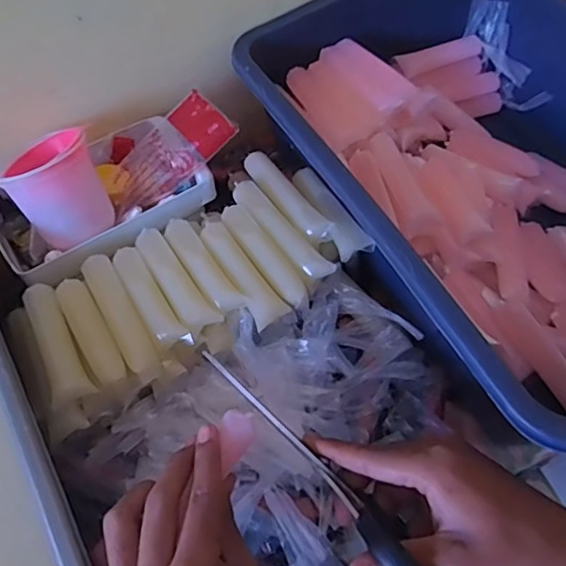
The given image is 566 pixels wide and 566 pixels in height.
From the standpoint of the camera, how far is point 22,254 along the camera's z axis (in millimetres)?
538

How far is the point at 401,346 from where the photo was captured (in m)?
0.483

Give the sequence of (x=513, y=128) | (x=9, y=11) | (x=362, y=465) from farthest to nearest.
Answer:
(x=513, y=128)
(x=9, y=11)
(x=362, y=465)

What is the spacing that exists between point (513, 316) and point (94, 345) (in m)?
0.355

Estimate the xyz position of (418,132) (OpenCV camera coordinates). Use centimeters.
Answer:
(15.3, -17.0, 61.4)

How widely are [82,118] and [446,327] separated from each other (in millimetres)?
374

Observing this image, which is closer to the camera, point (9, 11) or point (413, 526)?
point (413, 526)

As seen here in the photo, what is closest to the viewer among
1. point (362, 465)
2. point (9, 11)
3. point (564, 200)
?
point (362, 465)

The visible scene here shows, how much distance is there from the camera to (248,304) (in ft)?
1.533

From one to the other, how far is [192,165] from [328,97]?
0.540ft

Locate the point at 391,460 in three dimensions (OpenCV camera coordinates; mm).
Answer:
(67, 109, 349)

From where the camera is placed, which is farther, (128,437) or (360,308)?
(360,308)

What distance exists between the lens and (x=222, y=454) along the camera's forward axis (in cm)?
36.4

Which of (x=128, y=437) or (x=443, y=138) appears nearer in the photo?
(x=128, y=437)

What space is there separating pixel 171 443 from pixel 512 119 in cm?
54.4

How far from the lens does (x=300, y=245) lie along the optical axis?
49.0 centimetres

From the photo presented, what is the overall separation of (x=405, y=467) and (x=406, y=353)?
6.30 inches

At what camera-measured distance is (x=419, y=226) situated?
50.6cm

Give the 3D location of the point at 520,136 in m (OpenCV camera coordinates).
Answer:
(0.295, -0.182, 0.677)

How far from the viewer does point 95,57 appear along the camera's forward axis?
1.600 feet

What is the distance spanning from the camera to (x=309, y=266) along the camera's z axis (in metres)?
0.483

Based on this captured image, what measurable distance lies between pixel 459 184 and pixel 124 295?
332mm

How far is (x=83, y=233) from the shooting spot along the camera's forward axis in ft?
1.634
